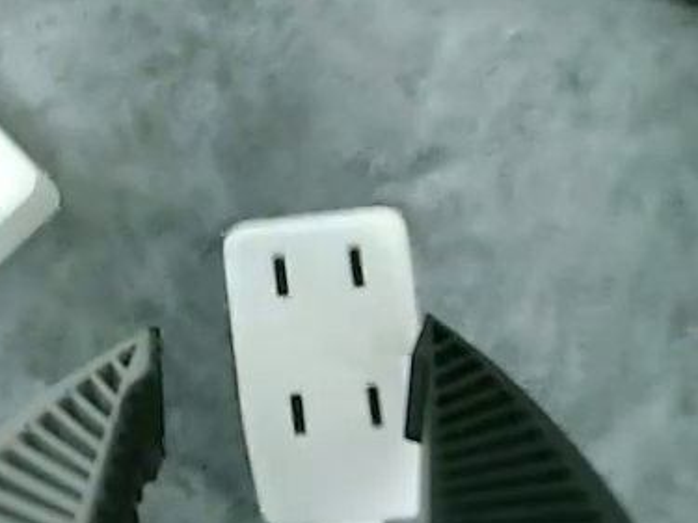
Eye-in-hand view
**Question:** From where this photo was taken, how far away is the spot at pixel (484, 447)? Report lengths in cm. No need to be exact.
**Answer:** 10 centimetres.

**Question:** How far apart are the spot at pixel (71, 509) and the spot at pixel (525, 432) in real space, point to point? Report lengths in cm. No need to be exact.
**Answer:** 5 centimetres.

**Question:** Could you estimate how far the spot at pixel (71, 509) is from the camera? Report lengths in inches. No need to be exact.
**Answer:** 3 inches.

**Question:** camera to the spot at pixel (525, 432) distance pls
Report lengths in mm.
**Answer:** 98 millimetres.

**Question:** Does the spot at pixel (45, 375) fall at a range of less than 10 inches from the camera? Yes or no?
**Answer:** Yes.

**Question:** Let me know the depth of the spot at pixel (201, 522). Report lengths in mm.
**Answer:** 164 millimetres.

